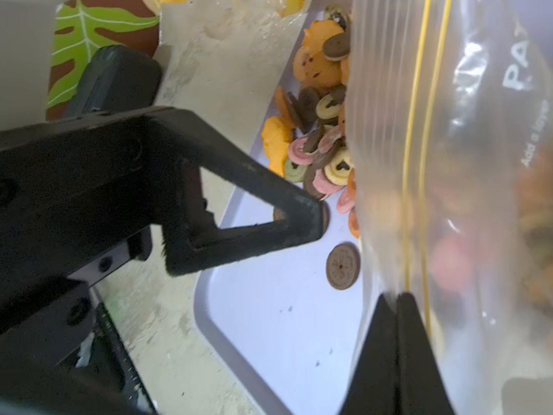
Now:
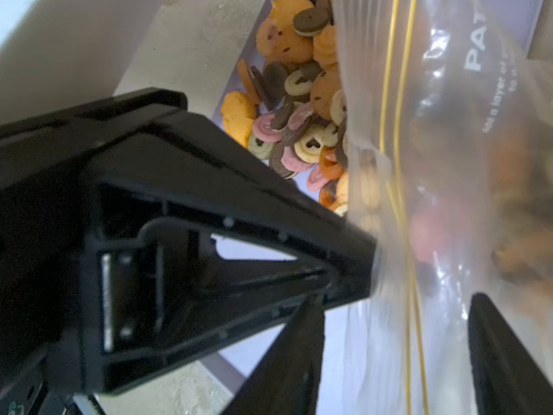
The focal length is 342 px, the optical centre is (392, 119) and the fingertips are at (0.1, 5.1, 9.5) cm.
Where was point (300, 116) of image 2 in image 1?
[330, 139]
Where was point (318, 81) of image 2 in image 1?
[345, 104]
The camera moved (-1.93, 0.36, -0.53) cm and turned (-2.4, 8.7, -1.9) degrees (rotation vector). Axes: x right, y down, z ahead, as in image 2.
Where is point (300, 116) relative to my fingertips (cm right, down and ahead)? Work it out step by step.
Match in image 1: (330, 139)
Lens distortion: small
Without the rotation = (330, 139) rotated by (2.4, -8.7, 1.9) degrees = (274, 122)
Disparity in x = 274 - 300 = -26 px
Pixels from centre = 274 - 392 = -118 px
Depth = (focal length * move right - pixels from centre * move ahead) / disparity = (342 * (-1.93) - (-118) * (-0.53)) / (-26) = (-660.06 - 62.54) / (-26) = -722.6 / (-26) = 27.8 cm
Right of the camera = (x - centre x) * depth / focal length = (300 - 392) * 27.8 / 342 = -7.5 cm
Down from the camera = (y - centre y) * depth / focal length = (116 - 119) * 27.8 / 342 = -0.2 cm
Offset = (right, down, depth) - fingertips = (-7.5, -0.2, 27.8) - (0.1, 5.1, 9.5) = (-7.6, -5.3, 18.3) cm
Between the fingers? no
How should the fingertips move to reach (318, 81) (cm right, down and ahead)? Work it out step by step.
Match in image 1: (345, 104)
Lens distortion: small
Without the rotation = (345, 104) rotated by (2.4, -8.7, 1.9) degrees = (291, 86)
Disparity in x = 291 - 318 = -27 px
Pixels from centre = 291 - 392 = -101 px
Depth = (focal length * move right - pixels from centre * move ahead) / disparity = (342 * (-1.93) - (-101) * (-0.53)) / (-27) = (-660.06 - 53.53) / (-27) = -713.59 / (-27) = 26.4 cm
Right of the camera = (x - centre x) * depth / focal length = (318 - 392) * 26.4 / 342 = -5.7 cm
Down from the camera = (y - centre y) * depth / focal length = (81 - 119) * 26.4 / 342 = -2.9 cm
Offset = (right, down, depth) - fingertips = (-5.7, -2.9, 26.4) - (0.1, 5.1, 9.5) = (-5.8, -8.0, 16.9) cm
Between the fingers? no
